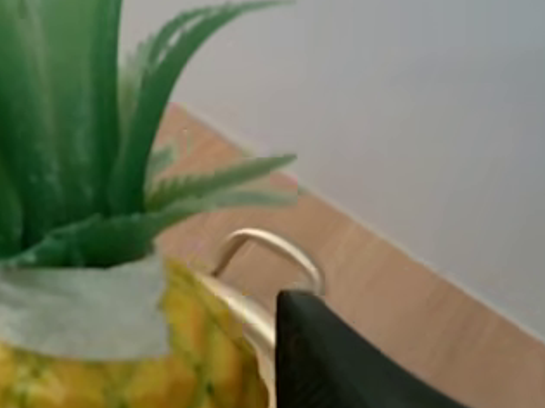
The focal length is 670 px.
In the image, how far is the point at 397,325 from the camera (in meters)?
0.385

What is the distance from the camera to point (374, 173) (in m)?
0.391

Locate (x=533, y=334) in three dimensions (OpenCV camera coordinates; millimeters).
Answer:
(140, 70, 391)

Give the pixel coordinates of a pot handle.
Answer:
[265, 256]

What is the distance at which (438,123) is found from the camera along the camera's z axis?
1.112ft

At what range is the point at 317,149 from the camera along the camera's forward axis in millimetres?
409

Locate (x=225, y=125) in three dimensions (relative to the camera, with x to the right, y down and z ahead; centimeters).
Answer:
(-3.2, -5.4, 45.1)

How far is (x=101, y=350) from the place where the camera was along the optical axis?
92 mm

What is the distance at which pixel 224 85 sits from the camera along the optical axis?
0.425 metres

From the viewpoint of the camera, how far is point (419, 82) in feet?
1.081

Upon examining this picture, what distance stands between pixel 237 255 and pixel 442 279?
11.8 cm

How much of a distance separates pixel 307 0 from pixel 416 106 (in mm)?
76

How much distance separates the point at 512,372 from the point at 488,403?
24mm

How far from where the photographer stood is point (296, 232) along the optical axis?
415mm

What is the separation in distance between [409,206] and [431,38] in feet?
0.365
